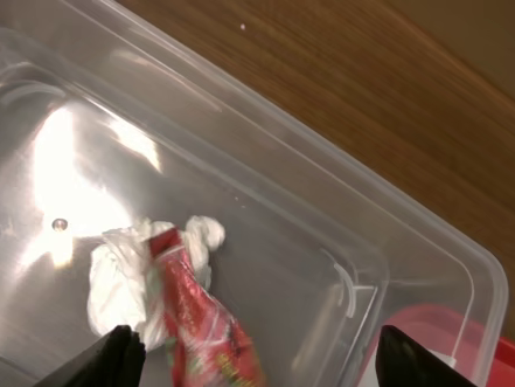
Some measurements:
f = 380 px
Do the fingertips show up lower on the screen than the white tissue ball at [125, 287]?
yes
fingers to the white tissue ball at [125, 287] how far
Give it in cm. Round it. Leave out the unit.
14
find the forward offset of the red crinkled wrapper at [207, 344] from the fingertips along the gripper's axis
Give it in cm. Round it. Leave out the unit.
7
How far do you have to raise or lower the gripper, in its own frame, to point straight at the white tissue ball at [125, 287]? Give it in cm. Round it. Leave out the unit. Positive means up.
-6
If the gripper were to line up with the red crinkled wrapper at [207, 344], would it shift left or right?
left
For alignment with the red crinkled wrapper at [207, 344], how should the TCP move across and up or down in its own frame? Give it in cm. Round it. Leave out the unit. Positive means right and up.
-3, -8
